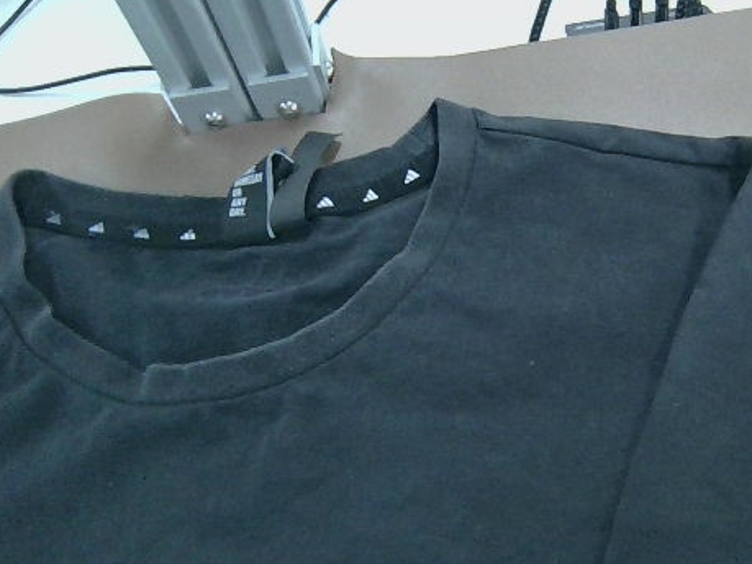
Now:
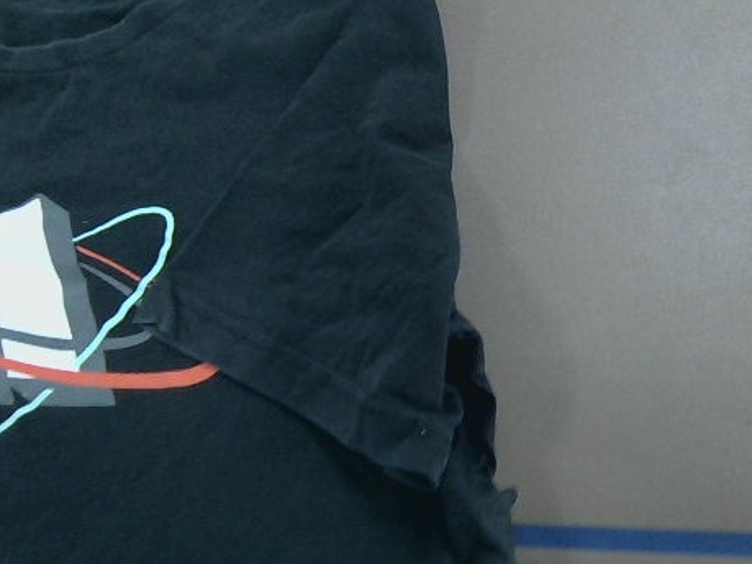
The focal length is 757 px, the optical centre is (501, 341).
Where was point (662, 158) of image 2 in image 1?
out of view
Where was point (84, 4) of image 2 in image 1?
[268, 282]
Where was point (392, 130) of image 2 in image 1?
out of view
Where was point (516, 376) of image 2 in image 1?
out of view
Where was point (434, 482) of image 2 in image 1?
out of view
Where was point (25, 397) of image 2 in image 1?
out of view
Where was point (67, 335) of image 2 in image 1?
out of view
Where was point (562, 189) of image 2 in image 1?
out of view
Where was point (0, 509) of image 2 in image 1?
out of view
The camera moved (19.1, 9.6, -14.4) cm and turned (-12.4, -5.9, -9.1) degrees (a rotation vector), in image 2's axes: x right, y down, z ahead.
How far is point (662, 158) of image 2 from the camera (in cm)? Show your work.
In image 1: out of view, so can't triangulate
Depth ≈ 37.0 cm
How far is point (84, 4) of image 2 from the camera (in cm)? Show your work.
In image 1: (268, 282)
Lens distortion: small
Without the rotation = (268, 282) rotated by (12.4, 5.9, 9.1) degrees = (368, 85)
Parallax in x = 368 - 84 = 284 px
Pixels from centre = 368 - 501 = -133 px
Depth = (focal length * move right - pixels from centre * move ahead) / parallax = (757 * 19.1 - (-133) * (-14.4)) / 284 = (14458.7 - 1915.2) / 284 = 12543.5 / 284 = 44.2 cm
